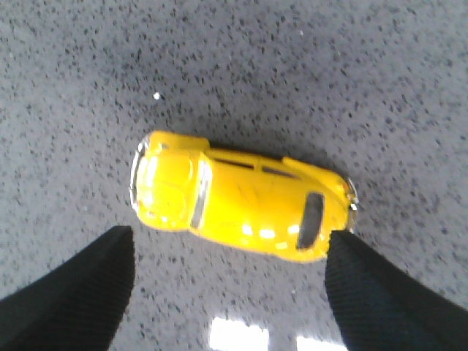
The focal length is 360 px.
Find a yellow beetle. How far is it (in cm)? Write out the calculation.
Location: (247, 201)
Endpoints: (231, 245), (252, 154)
Size in pixels = sqrt((252 - 231)**2 + (245 - 154)**2) = 93 px
Real size ~ 4.2 cm
Depth = focal length * real size / size in pixels = 360 * 4.2 / 93 = 16.3 cm
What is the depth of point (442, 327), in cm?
6.5
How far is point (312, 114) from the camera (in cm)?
18.6
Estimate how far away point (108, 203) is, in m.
0.201
